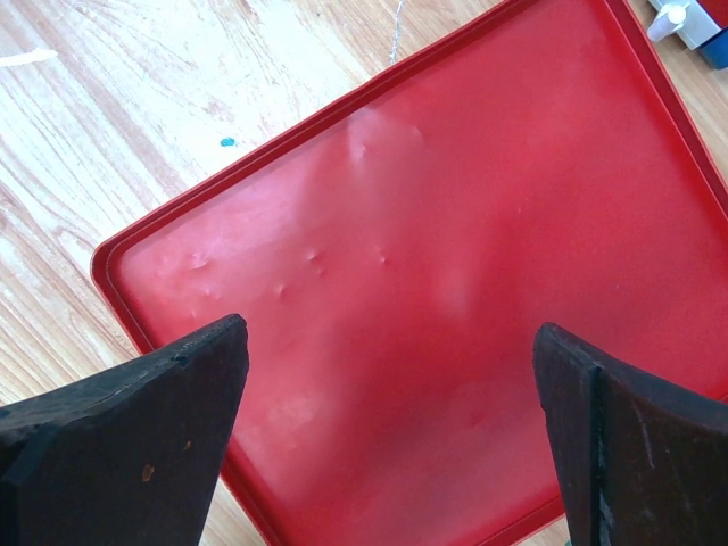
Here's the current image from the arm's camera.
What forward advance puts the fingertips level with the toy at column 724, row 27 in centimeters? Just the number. 11
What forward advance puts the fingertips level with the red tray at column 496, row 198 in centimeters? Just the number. 8
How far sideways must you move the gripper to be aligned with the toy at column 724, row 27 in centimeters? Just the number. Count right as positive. 13
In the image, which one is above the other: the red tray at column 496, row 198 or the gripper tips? the red tray at column 496, row 198
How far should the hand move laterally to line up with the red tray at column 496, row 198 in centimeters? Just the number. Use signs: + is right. 4
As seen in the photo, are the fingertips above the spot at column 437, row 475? yes
